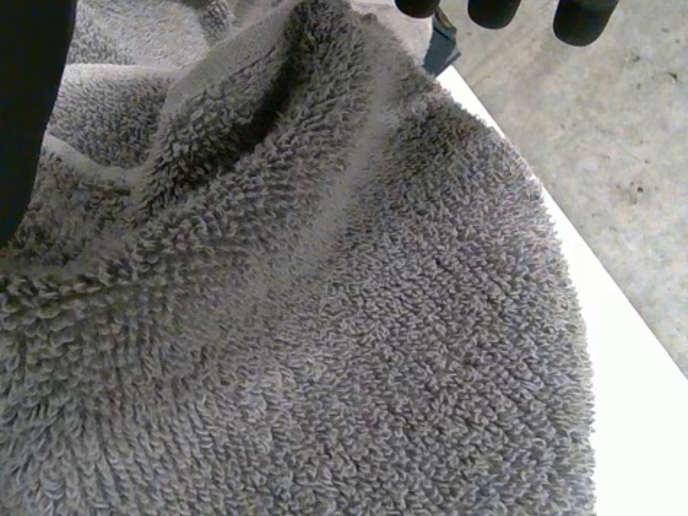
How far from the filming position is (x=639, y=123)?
0.601 m

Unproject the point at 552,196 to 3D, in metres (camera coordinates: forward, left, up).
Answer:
(0.660, -0.237, 0.071)

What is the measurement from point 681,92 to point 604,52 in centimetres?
8.5

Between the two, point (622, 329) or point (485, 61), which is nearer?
point (622, 329)

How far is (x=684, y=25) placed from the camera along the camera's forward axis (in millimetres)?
565

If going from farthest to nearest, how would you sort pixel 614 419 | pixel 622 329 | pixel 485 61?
pixel 485 61 > pixel 622 329 > pixel 614 419

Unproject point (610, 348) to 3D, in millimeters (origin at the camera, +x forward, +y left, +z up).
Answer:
(489, -220, -74)

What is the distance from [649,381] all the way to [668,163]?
0.229 metres

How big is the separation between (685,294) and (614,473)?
0.326 meters

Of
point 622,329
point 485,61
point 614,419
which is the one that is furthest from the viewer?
point 485,61

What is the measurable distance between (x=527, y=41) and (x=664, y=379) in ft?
1.251

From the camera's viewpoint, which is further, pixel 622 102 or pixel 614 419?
pixel 622 102

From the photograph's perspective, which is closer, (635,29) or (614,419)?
(614,419)

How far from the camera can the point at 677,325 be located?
61.6 cm

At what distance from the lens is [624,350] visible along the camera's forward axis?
51.7cm

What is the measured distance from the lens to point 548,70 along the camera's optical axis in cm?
63.9

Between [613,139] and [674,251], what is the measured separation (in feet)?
0.430

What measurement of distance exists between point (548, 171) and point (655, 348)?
0.215 metres

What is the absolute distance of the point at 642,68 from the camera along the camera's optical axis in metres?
0.590

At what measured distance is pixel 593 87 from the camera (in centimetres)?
61.8

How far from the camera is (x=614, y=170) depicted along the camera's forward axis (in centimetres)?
62.1

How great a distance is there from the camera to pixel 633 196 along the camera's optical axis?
616 millimetres

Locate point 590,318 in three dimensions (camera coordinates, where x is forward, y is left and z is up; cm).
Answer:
(49.7, -20.8, -5.0)
